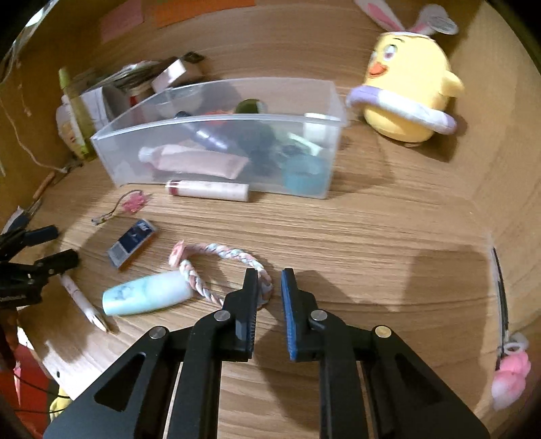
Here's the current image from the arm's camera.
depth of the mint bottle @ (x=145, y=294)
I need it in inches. It's 4.4 inches away.
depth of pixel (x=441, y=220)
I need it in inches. It's 5.9 inches away.
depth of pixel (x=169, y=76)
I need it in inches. It's 10.5 inches away.
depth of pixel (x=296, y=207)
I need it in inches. It's 6.8 inches away.
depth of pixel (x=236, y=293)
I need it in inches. It's 3.5 inches away.
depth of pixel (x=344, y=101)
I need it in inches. It's 12.8 inches away.
